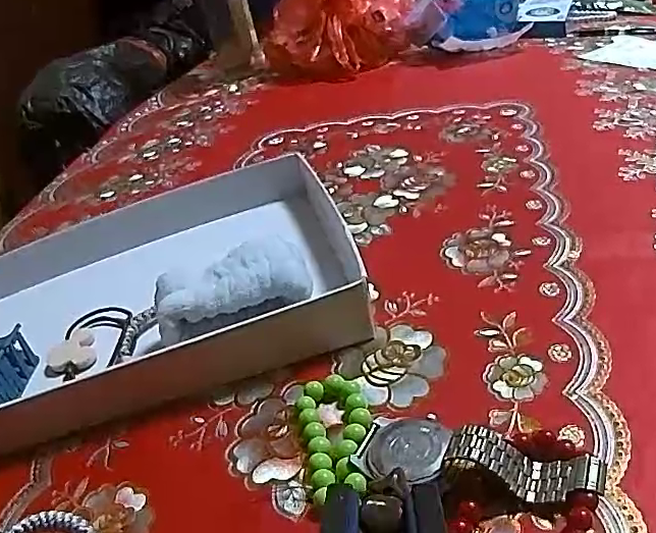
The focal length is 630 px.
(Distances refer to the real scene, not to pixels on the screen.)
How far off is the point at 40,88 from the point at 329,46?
0.53 m

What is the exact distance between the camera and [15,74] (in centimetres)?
124.2

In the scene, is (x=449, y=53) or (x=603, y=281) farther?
(x=449, y=53)

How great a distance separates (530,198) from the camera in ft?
1.35

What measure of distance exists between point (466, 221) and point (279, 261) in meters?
0.14

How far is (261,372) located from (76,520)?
117mm

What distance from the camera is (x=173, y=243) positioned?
0.47 meters

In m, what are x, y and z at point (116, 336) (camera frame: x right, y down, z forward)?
(-0.131, 0.041, 0.372)

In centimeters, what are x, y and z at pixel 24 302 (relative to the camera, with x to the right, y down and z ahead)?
(-23.9, 2.2, 45.5)

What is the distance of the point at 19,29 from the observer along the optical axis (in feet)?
4.13

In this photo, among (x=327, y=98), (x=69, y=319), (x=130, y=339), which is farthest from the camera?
(x=327, y=98)

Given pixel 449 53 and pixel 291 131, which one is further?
pixel 449 53

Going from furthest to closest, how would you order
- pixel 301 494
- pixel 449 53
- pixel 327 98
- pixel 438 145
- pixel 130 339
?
pixel 449 53 > pixel 327 98 > pixel 438 145 > pixel 130 339 > pixel 301 494

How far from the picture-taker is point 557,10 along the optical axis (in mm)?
848

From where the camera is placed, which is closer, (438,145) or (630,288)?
(630,288)

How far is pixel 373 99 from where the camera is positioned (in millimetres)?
689

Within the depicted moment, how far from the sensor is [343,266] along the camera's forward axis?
36.5cm

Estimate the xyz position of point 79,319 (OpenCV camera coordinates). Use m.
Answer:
(-0.162, 0.031, 0.387)

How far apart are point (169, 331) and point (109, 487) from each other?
0.275 feet

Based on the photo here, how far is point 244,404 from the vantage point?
29.7cm

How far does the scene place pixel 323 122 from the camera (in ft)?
2.13

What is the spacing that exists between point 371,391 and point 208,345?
0.08 metres

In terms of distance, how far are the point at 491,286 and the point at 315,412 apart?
0.12 m
